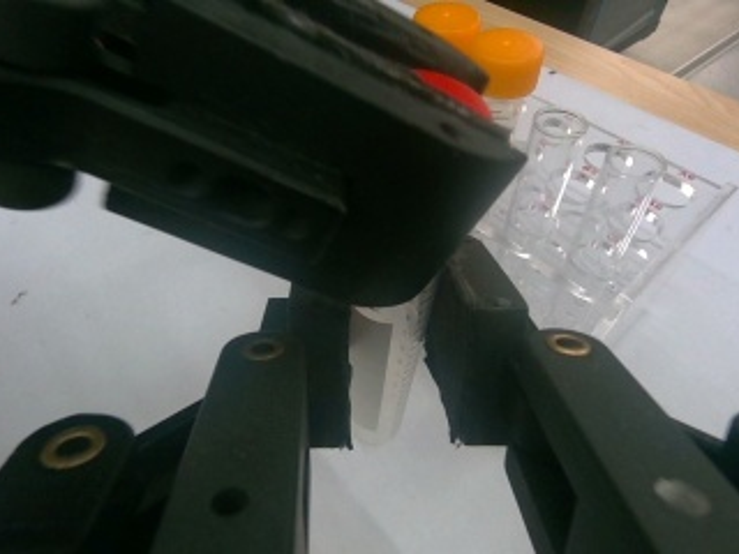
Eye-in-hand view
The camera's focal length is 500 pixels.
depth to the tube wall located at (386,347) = 11.0 centimeters
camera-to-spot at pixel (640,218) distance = 16.9 centimeters
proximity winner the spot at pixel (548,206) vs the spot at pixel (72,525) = The spot at pixel (72,525)
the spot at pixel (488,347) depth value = 8.9 centimeters
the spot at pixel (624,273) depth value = 15.7 centimeters
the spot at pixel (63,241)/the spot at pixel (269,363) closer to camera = The spot at pixel (269,363)
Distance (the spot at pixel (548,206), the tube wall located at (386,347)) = 9.6 centimeters
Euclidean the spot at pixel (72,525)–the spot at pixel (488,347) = 6.6 centimeters
